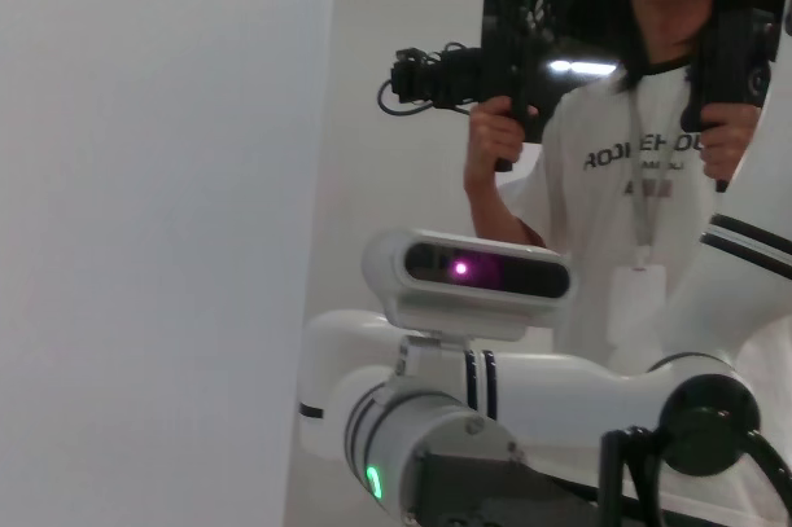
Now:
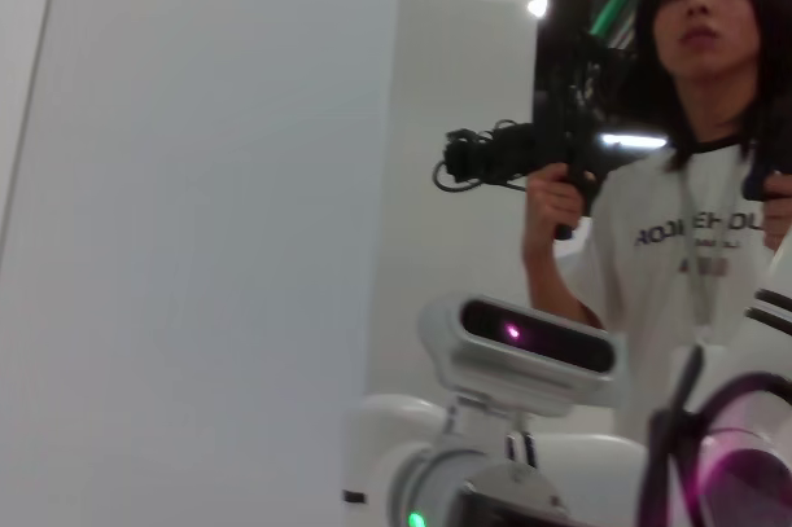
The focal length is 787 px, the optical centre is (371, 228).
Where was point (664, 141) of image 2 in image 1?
[614, 66]
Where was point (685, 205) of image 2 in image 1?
[633, 127]
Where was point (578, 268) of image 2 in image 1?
[525, 191]
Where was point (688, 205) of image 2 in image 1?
[636, 127]
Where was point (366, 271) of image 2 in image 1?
[312, 192]
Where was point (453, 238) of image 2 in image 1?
[401, 161]
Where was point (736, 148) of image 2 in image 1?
[685, 71]
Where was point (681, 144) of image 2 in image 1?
[632, 66]
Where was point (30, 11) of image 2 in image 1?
out of view
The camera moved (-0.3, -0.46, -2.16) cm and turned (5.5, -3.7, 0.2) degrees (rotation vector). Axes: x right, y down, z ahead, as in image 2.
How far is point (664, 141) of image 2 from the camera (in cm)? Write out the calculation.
Same point in image 1: (614, 66)
Lens distortion: small
With the camera's turn undone = (614, 66) rotated by (-5.5, 3.7, -0.2) degrees = (666, 140)
Parallax in x = 666 − 664 = 2 px, too small to triangulate
Depth ≈ 115.0 cm
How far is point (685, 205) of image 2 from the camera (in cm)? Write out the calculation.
Same point in image 1: (633, 127)
Lens distortion: small
With the camera's turn undone = (633, 127) rotated by (-5.5, 3.7, -0.2) degrees = (688, 201)
Parallax in y = 201 − 205 = -4 px, too small to triangulate
Depth ≈ 110.4 cm
